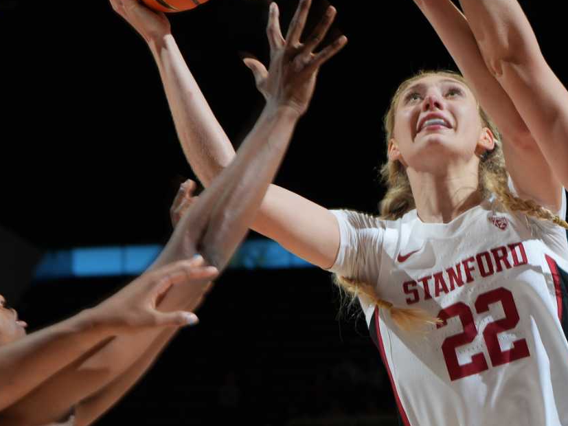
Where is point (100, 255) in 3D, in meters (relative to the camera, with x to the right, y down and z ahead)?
(-3.17, 0.74, 27.38)

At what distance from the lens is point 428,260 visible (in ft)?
14.6

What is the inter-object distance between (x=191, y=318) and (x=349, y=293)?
205 cm

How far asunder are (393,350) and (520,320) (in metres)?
0.38

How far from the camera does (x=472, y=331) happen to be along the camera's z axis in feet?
14.0

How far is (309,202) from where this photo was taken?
4.40m

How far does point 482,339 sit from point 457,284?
0.60ft

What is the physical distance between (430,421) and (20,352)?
67.9 inches

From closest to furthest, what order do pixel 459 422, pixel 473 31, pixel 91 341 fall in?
pixel 91 341 → pixel 473 31 → pixel 459 422

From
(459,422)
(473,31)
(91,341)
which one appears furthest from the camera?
(459,422)

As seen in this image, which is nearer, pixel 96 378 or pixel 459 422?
pixel 96 378

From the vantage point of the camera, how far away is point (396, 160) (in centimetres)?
496

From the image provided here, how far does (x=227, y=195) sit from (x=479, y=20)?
2.63ft

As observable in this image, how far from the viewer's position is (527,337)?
167 inches

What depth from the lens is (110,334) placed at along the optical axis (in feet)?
9.18

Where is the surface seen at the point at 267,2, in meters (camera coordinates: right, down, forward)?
(-0.16, -2.00, 14.87)

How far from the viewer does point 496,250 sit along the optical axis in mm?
4351

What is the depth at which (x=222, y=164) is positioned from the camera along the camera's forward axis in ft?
13.8

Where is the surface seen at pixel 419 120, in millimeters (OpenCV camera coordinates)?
(399, -271, 4588)

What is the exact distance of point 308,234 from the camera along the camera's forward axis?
4392 millimetres

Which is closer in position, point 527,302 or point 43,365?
point 43,365

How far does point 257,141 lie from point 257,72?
0.51 meters
